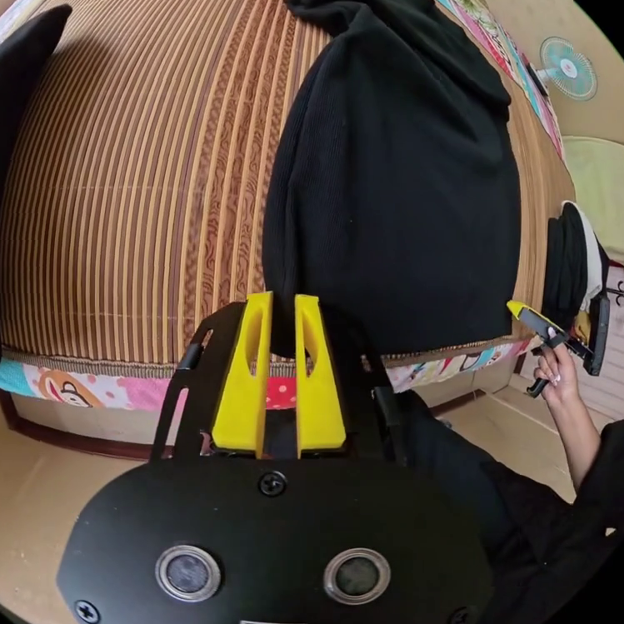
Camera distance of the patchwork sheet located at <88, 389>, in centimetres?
The patchwork sheet located at <88, 389> sits about 16.1 centimeters away.

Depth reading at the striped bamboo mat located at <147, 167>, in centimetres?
It's about 14.2 centimeters away.

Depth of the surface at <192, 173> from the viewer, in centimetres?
It's about 16.1 centimeters away.

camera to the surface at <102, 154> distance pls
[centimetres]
Close to 11.9 centimeters.

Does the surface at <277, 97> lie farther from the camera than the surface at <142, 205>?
Yes

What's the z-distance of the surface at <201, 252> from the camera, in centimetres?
Roughly 18.0 centimeters.

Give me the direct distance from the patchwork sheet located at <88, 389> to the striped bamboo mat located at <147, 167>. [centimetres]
Around 22.4 centimeters.

